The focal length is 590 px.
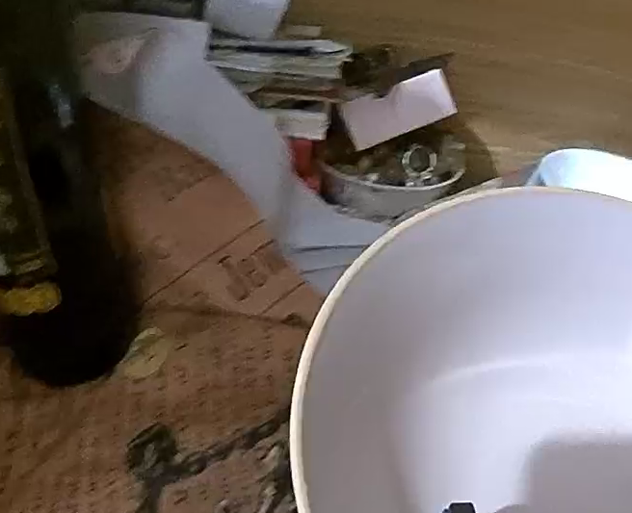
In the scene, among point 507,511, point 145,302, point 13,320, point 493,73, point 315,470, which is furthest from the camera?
point 493,73

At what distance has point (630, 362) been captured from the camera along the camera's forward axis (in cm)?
16.4

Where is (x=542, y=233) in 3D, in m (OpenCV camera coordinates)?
(0.063, -0.008, 0.157)

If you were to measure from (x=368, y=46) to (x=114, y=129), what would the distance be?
226mm

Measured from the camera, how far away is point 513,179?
40.1 cm

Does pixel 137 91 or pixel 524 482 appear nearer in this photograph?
pixel 524 482

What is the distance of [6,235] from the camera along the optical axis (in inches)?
8.81

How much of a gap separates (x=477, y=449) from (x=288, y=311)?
163 millimetres

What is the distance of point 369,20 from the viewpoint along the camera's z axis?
16.25 inches

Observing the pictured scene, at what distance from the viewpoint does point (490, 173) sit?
1.580 feet

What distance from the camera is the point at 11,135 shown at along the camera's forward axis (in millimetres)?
204

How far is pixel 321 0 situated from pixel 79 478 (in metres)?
0.35

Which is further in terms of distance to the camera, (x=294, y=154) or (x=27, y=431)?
(x=294, y=154)

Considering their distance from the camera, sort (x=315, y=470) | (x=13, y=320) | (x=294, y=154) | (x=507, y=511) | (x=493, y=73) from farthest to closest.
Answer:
(x=493, y=73) → (x=294, y=154) → (x=13, y=320) → (x=507, y=511) → (x=315, y=470)

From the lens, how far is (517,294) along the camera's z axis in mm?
161

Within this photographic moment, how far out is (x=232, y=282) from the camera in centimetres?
30.0

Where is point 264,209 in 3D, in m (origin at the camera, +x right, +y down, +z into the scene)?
(-0.028, -0.026, 0.322)

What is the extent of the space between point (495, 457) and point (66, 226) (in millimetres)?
195

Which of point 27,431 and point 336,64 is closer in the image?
point 27,431

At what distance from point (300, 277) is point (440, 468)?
17.6 centimetres

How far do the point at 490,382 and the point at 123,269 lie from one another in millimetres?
198

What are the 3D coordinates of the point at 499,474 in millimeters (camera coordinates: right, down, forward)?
(51, 59, 149)

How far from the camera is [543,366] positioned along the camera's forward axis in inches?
6.56
